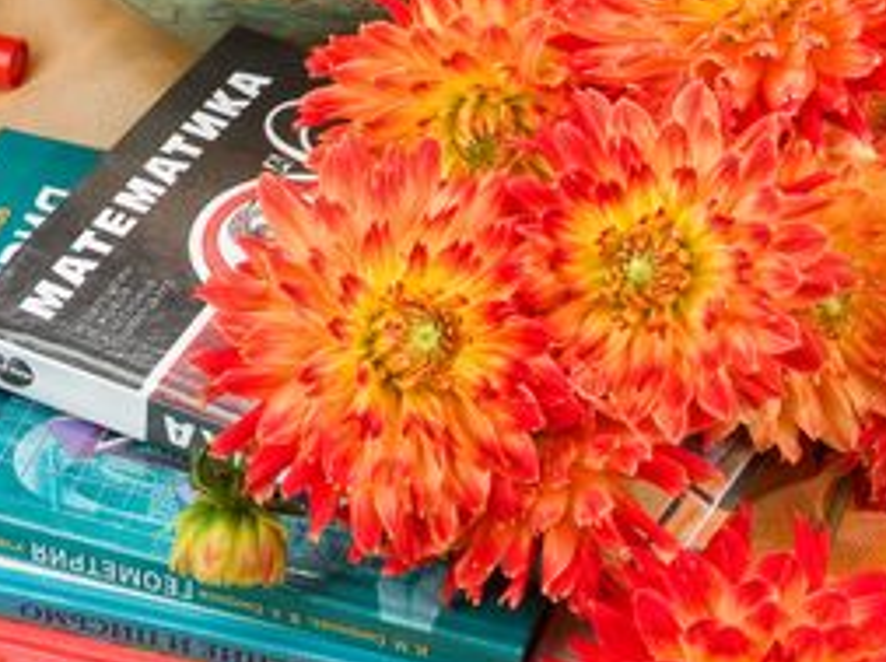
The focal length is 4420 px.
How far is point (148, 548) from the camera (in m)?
1.214
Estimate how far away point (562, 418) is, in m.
1.125
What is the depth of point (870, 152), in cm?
114.1
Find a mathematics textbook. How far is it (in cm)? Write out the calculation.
Location: (145, 253)
Opposite edges: (50, 404), (278, 43)
Apparent span = sqrt((278 - 50)^2 + (404 - 43)^2) = 427 px
True span: about 12.1 cm
Depth = focal length * true span / apparent span = 4420 * 12.1 / 427 = 125.3 cm
